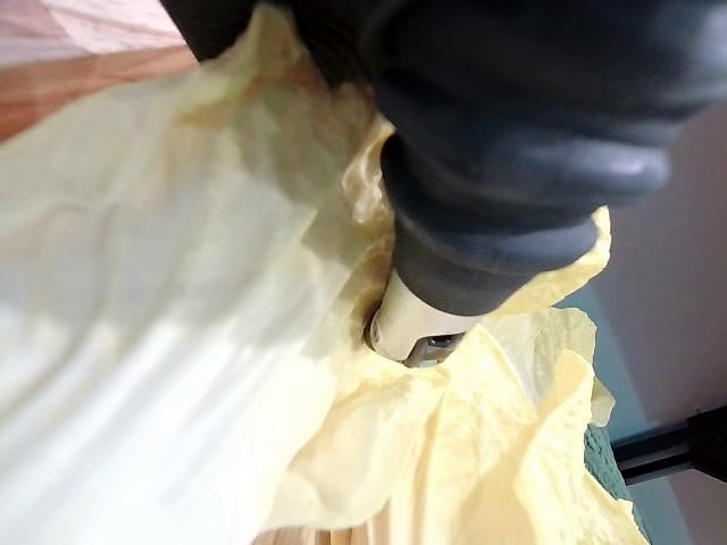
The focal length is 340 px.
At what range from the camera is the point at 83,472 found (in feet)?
0.290

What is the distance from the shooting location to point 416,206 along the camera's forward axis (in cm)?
8.4

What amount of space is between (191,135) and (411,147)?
8.1 cm

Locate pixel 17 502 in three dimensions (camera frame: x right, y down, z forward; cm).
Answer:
(-8.5, 5.3, 8.0)

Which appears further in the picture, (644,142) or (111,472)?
(111,472)

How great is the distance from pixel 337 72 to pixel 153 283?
0.086m

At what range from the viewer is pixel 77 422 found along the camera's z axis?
0.089 meters

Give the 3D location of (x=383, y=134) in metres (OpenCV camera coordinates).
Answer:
(0.003, -0.049, 0.114)

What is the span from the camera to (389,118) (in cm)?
6.9

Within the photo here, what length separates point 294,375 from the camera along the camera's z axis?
12.3cm

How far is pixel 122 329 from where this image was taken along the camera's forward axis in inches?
3.95

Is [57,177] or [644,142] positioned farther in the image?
[57,177]

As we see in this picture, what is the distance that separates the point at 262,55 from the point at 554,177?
93 mm

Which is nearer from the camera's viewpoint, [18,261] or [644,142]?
[644,142]

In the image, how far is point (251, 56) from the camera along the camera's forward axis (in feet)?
0.345

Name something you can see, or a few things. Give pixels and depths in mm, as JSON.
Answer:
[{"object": "cabbage", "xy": [170, 341], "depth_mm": 104}]

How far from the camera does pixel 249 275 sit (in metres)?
0.114

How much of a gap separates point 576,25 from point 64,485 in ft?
0.469
